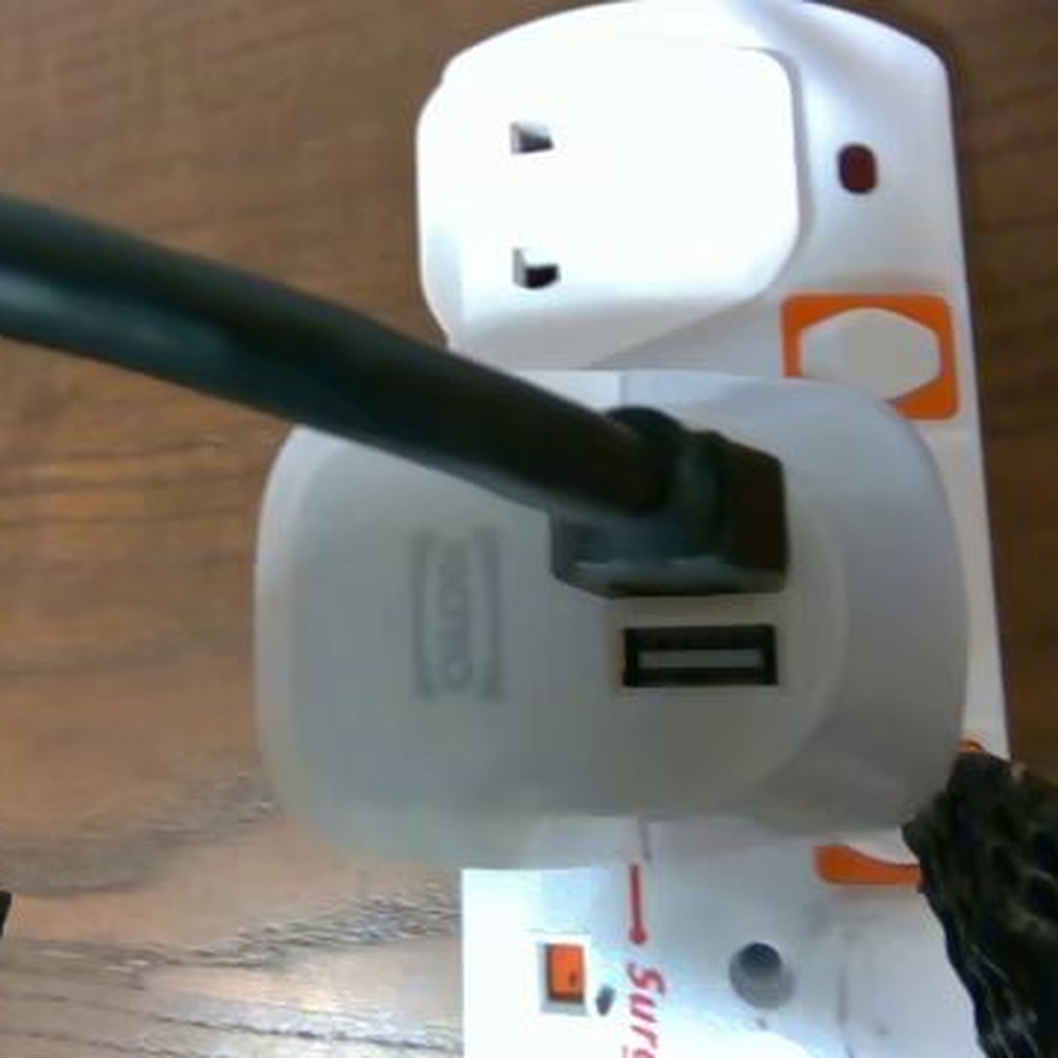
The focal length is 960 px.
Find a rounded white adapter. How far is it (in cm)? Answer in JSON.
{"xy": [506, 715], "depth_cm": 8.7}
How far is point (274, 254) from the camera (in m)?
0.167
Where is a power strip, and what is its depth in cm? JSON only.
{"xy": [692, 210], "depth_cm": 11.8}
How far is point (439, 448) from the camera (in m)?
0.047
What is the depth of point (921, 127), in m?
0.119
